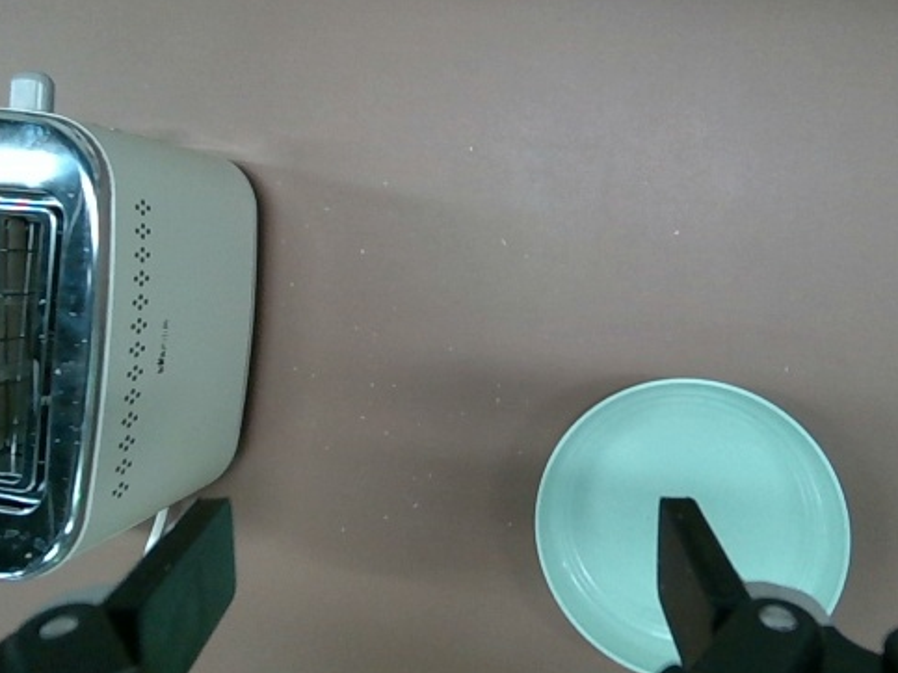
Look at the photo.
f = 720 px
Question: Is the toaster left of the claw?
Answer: Yes

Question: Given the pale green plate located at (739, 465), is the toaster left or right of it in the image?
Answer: Left

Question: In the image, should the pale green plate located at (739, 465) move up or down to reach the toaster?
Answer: Up

